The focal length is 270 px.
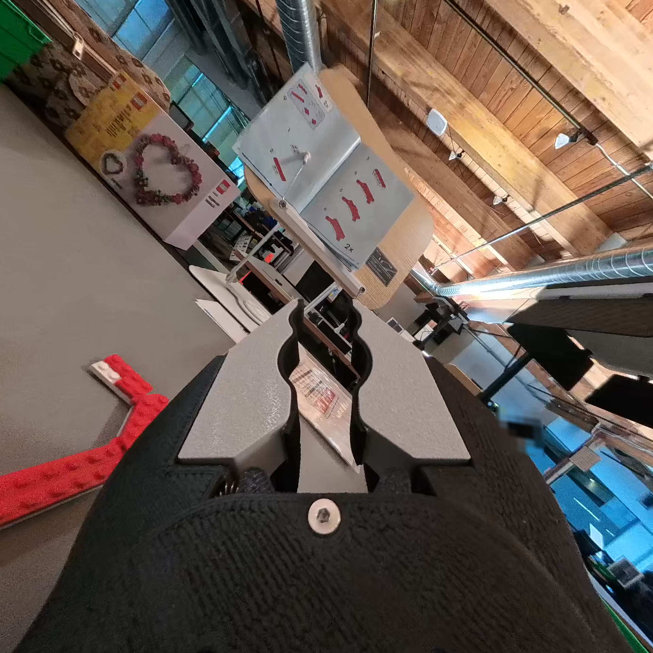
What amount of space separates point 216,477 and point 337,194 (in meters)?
0.442

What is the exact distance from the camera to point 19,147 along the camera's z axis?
1.001 ft

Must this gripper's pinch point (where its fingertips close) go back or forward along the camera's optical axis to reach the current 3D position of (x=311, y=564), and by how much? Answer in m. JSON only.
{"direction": "back", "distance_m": 0.109}

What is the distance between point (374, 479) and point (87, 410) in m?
0.275

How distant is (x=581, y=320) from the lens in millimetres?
372

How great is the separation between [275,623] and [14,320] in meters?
0.203

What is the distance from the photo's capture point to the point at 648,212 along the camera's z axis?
99.39 inches

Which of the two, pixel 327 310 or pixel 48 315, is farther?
pixel 327 310

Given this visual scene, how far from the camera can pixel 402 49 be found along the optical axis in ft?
9.859

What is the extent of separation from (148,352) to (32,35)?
0.462m

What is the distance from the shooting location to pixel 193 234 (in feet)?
1.495

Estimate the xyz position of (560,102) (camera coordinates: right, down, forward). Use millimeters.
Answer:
(2041, -1955, 2388)

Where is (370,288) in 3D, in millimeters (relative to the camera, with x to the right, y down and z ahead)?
(83, -71, 511)

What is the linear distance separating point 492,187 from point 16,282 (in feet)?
15.692

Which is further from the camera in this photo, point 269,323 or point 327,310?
point 327,310

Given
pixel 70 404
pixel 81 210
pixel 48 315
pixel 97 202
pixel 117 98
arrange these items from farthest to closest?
pixel 117 98 > pixel 97 202 > pixel 81 210 > pixel 48 315 > pixel 70 404

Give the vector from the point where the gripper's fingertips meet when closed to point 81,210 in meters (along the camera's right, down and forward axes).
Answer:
(-0.269, -0.114, 0.148)

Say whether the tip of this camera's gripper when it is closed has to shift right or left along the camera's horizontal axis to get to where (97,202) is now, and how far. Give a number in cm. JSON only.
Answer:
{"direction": "left", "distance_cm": 29.2}

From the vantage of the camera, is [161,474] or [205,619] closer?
[205,619]

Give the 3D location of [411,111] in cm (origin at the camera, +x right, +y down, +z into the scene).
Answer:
(120.3, -304.6, 388.5)

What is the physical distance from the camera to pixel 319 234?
0.423 meters

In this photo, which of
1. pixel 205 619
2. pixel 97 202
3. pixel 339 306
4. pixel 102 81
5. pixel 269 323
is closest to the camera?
pixel 205 619

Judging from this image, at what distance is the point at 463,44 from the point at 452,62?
23.3 centimetres

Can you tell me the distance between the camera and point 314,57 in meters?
3.290

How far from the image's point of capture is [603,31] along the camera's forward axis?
1.744 m

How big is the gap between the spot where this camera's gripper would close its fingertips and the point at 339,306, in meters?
3.546

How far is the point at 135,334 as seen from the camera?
0.706ft
